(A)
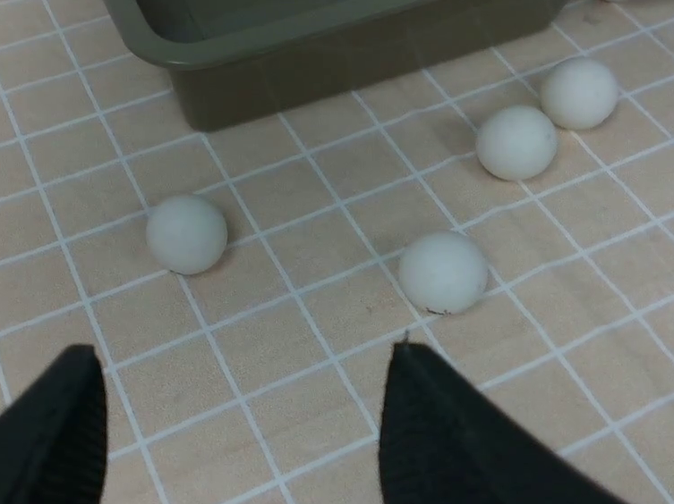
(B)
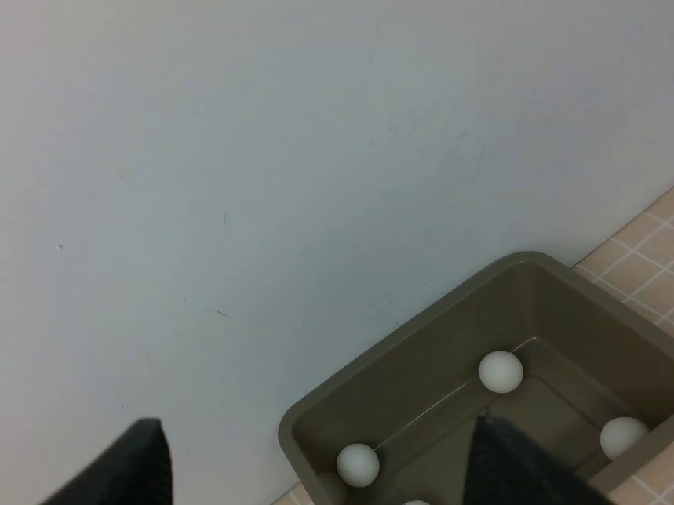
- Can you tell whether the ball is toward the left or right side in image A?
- Left.
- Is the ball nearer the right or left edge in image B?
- Right.
